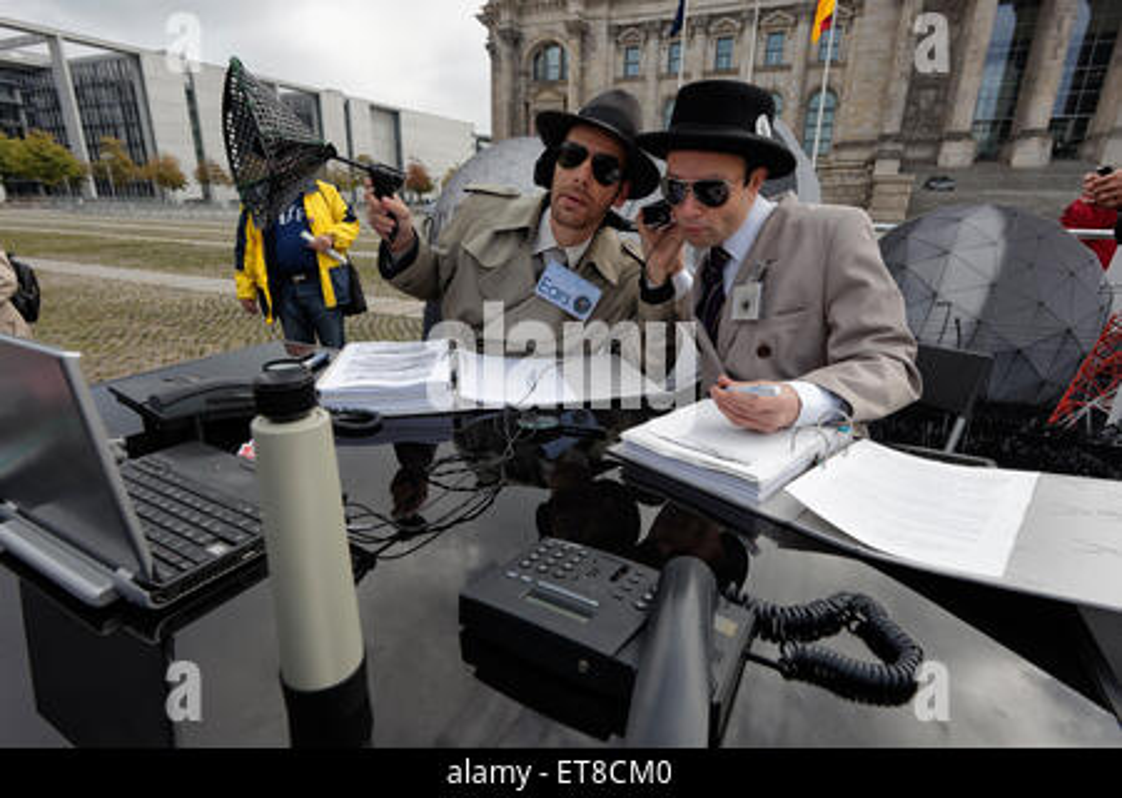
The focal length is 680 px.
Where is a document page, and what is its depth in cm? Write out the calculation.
Position in the image: (921, 507)
Edge pixels: (789, 485), (1018, 527)
Span in the image = sqrt((1018 - 789)^2 + (527 - 485)^2) = 233 px
True span ≈ 25.0 cm
Depth = focal length * true span / span in the image = 680 * 25.0 / 233 = 73.0 cm
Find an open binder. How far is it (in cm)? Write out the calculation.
Position in the image: (726, 452)
Edge pixels: (614, 447), (841, 447)
Span in the image = 841 - 614 = 227 px
True span ≈ 27.6 cm
Depth = focal length * true span / span in the image = 680 * 27.6 / 227 = 82.7 cm
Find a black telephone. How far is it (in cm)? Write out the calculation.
Position in the image: (579, 634)
Edge pixels: (460, 612), (741, 667)
Span in the image = sqrt((741 - 460)^2 + (667 - 612)^2) = 286 px
True span ≈ 22.1 cm
Depth = focal length * true span / span in the image = 680 * 22.1 / 286 = 52.5 cm
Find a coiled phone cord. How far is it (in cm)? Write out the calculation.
Position in the image: (836, 664)
Edge pixels: (744, 602), (916, 674)
Span in the image = sqrt((916 - 744)^2 + (674 - 602)^2) = 186 px
True span ≈ 14.9 cm
Depth = focal length * true span / span in the image = 680 * 14.9 / 186 = 54.5 cm
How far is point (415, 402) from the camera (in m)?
1.076
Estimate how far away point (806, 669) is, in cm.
52.8
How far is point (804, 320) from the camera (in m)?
1.164
